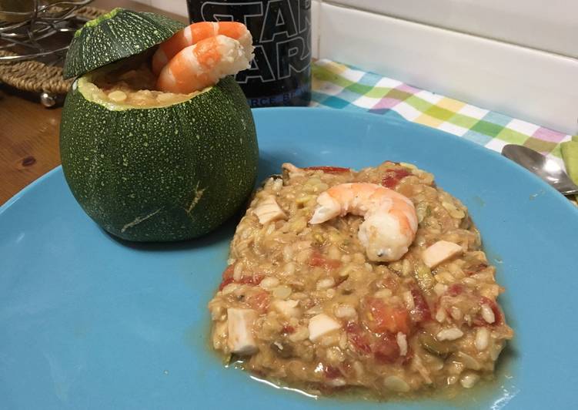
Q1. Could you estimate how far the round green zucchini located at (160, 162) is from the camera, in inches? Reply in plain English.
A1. Roughly 14.4 inches from the viewpoint.

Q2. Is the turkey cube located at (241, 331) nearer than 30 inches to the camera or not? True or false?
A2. True

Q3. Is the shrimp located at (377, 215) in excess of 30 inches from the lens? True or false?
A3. False

